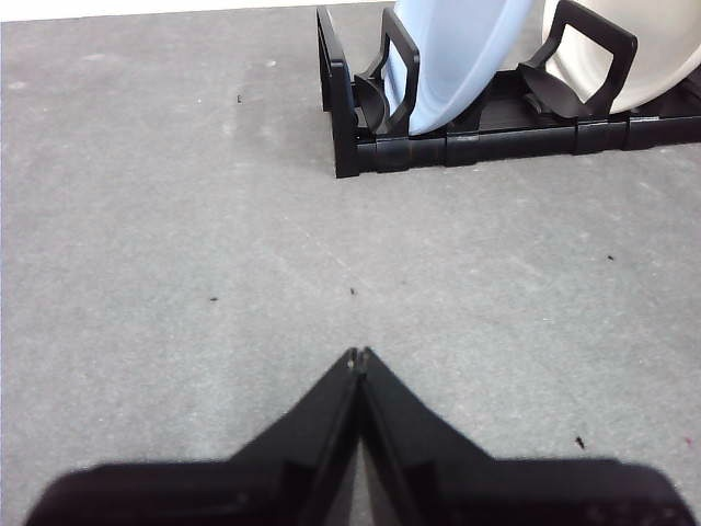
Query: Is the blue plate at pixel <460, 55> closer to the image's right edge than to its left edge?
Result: yes
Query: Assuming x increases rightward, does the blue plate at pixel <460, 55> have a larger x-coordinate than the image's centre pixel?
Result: yes
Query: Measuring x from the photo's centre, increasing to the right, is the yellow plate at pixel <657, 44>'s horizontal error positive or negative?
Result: positive
